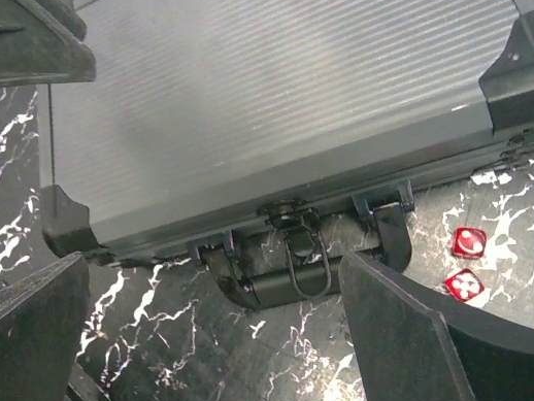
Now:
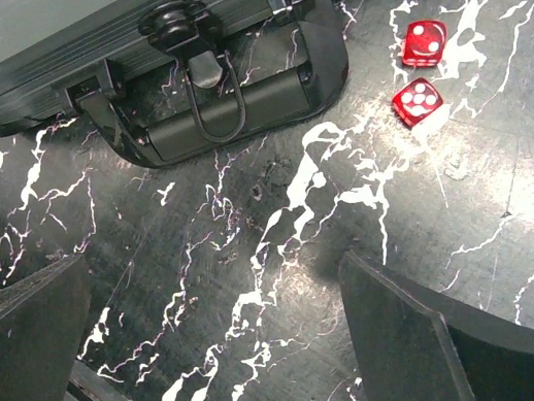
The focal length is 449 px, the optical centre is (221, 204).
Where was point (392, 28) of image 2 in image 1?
[444, 226]
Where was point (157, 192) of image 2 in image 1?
[249, 327]
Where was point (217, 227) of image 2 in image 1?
[297, 362]
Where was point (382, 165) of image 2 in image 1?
hidden
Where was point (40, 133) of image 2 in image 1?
[157, 267]
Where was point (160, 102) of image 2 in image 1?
[258, 256]
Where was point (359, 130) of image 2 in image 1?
hidden
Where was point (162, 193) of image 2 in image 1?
[254, 328]
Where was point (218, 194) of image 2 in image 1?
[300, 335]
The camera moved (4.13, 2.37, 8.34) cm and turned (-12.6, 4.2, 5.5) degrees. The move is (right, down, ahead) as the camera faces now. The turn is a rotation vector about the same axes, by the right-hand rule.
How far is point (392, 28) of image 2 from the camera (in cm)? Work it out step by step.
In image 1: (444, 226)
Lens distortion: small
Without the rotation = (444, 226) rotated by (12.6, -4.2, -5.5) degrees = (404, 108)
Shift in y = 108 - 28 = 80 px
Pixels from centre = 108 - 204 = -96 px
Depth = (focal length * move down - pixels from centre * move ahead) / shift = (449 * 2.37 - (-96) * 8.34) / 80 = (1064.13 - (-800.64)) / 80 = 1864.77 / 80 = 23.3 cm
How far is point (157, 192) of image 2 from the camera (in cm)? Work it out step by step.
In image 1: (249, 327)
Lens distortion: small
Without the rotation = (249, 327) rotated by (12.6, -4.2, -5.5) degrees = (222, 224)
Shift in x = 222 - 157 = 65 px
Pixels from centre = 222 - 221 = 1 px
Depth = (focal length * move right - pixels from centre * move ahead) / shift = (449 * 4.13 - 1 * 8.34) / 65 = (1854.37 - 8.34) / 65 = 1846.03 / 65 = 28.4 cm
